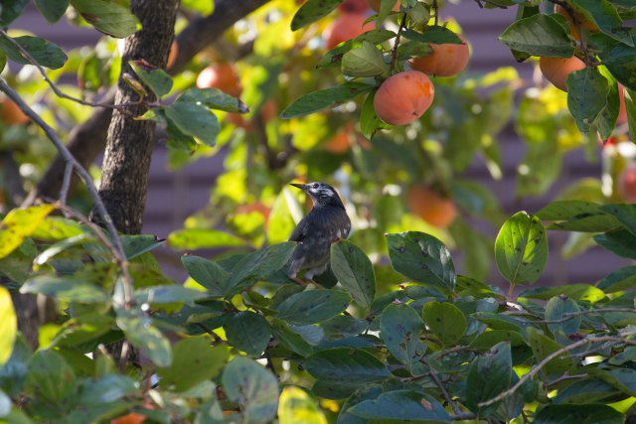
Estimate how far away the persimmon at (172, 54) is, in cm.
837.3
